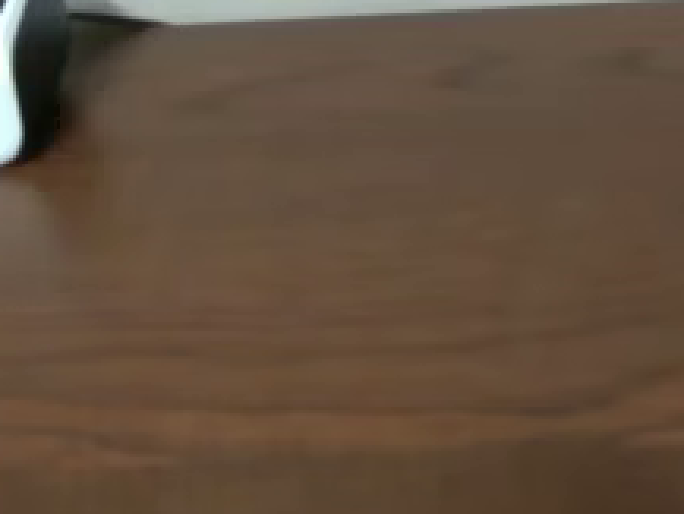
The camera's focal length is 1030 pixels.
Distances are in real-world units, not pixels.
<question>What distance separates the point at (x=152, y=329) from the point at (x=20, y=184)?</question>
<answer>About 14.3 centimeters</answer>
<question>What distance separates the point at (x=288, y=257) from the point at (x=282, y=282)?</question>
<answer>About 1.7 centimeters</answer>
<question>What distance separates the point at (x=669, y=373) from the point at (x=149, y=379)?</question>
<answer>About 18.2 centimeters</answer>
